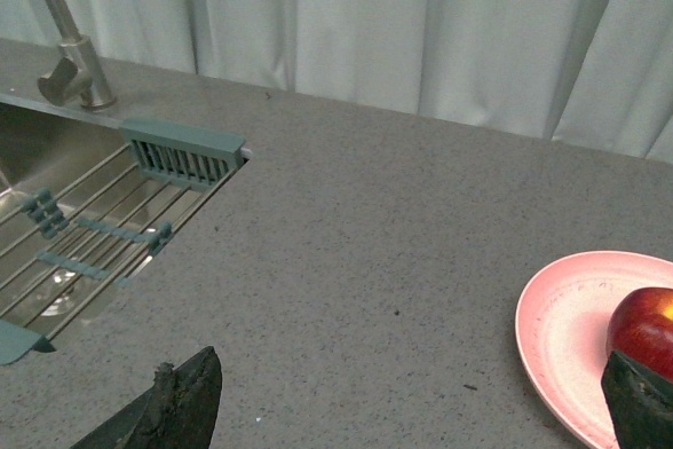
is the apple located at (672, 331) sitting to the left of the fingers?
=> nope
Which side of the frame must the plate located at (568, 300) be shifted toward so it is in line with the gripper?
=> left
Does a 40 cm forward stroke of the gripper leave the fingertips short of the apple located at (672, 331)?
=> nope
Advancing 60 cm: do the gripper fingertips stop short of the plate located at (568, 300)?
=> nope
